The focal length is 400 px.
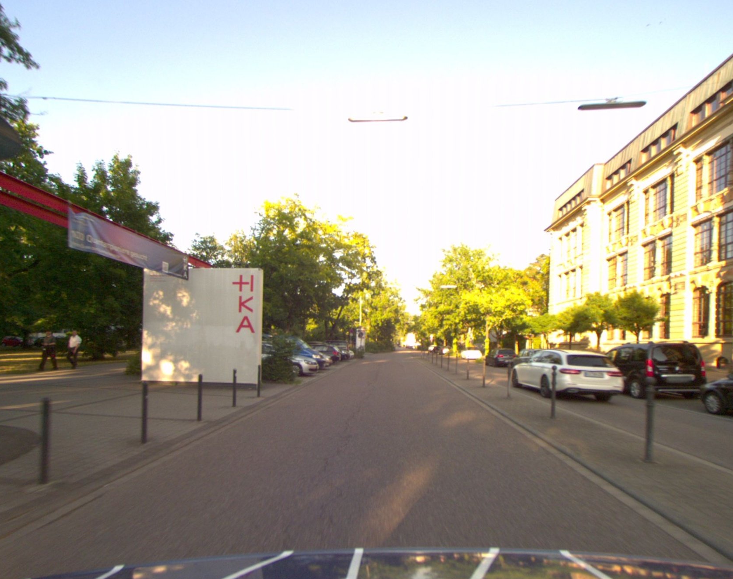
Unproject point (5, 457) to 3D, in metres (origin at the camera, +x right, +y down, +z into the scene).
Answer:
(-5.10, 2.35, 5.25)

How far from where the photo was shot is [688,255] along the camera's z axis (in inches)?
1159

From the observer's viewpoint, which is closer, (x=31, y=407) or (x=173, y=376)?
(x=31, y=407)

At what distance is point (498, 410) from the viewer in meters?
8.99

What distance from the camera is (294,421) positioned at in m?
8.35

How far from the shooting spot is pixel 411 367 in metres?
24.7

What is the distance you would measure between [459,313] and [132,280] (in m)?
34.0

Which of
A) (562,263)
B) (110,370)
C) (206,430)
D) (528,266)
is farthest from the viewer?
(528,266)

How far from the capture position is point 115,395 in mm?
10912

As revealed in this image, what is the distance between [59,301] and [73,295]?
3227 mm

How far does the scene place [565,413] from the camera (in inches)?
370

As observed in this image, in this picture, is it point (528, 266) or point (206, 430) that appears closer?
point (206, 430)

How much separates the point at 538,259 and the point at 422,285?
4001 cm

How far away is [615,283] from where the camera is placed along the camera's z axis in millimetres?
41230

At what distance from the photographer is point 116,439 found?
6383 mm

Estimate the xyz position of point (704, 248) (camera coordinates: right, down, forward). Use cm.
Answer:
(2385, -270, 2959)

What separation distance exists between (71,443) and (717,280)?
113 feet

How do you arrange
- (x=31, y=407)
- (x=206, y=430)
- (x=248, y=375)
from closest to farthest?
(x=206, y=430), (x=31, y=407), (x=248, y=375)

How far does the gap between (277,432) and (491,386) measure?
965cm

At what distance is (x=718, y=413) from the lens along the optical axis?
9430 mm

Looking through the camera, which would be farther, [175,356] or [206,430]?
[175,356]

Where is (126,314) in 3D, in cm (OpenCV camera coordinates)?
(-1420, 152, 2329)

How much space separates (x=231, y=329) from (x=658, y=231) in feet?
114
